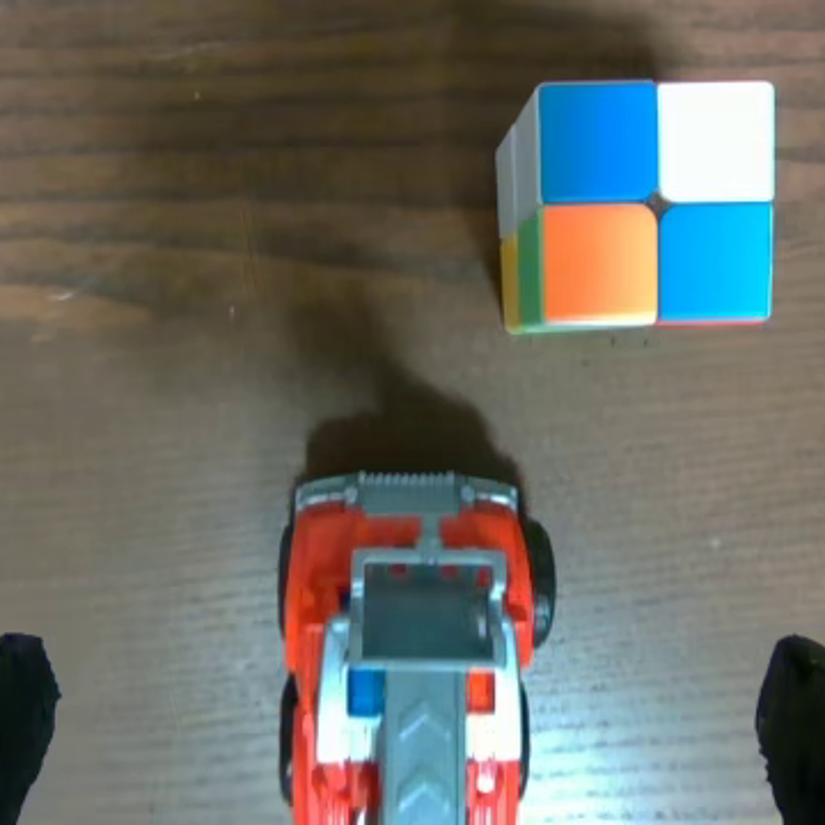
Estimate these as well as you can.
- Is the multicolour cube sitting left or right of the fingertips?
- Right.
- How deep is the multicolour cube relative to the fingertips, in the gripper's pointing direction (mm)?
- 90 millimeters.
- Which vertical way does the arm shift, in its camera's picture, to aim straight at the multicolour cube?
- Up.
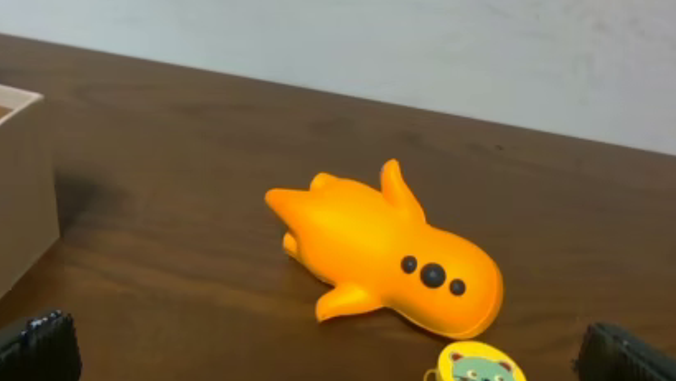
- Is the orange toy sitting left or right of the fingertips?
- Right.
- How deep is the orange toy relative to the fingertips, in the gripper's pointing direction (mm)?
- 180 millimeters.
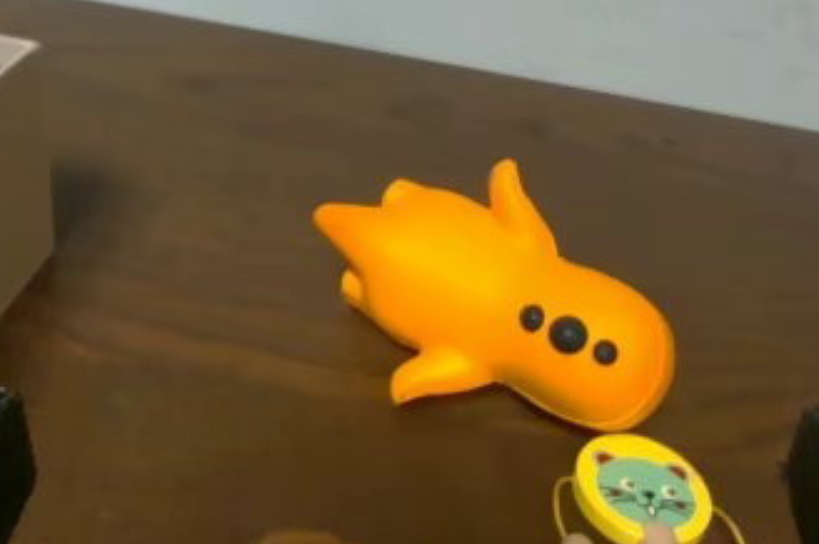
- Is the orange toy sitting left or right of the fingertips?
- Right.
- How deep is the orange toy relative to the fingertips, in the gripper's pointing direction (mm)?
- 180 millimeters.
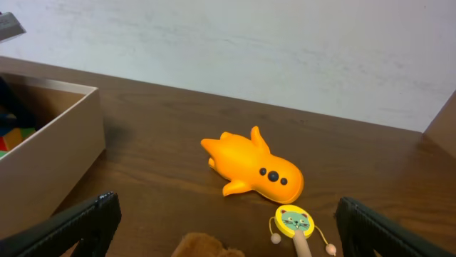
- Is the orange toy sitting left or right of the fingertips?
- Right.
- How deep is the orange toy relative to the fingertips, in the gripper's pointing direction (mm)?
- 181 millimeters.
